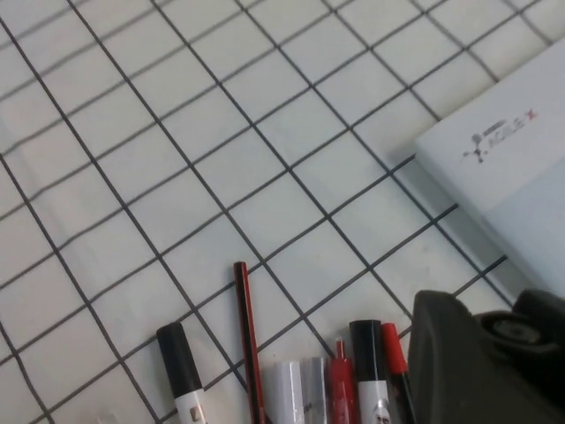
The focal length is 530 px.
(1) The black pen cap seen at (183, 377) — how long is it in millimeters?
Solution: close to 37mm
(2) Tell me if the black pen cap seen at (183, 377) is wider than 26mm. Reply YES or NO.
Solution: NO
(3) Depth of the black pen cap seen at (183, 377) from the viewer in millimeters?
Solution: I'd say 277mm.
